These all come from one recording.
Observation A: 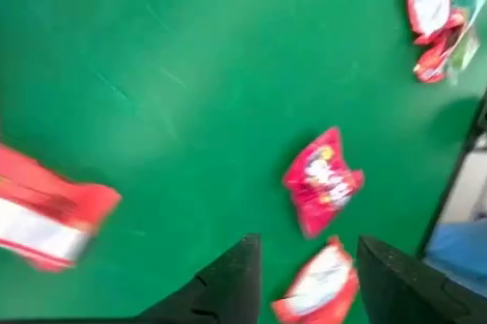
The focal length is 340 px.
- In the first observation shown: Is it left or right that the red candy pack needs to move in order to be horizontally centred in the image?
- left
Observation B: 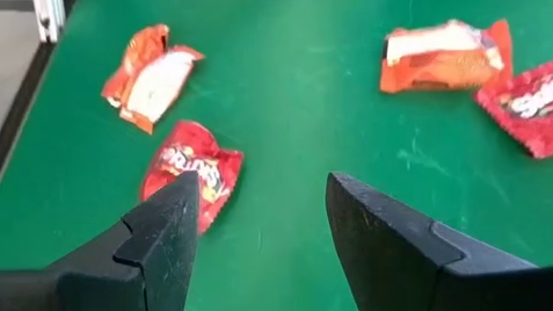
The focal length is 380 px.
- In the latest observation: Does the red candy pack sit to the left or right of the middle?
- right
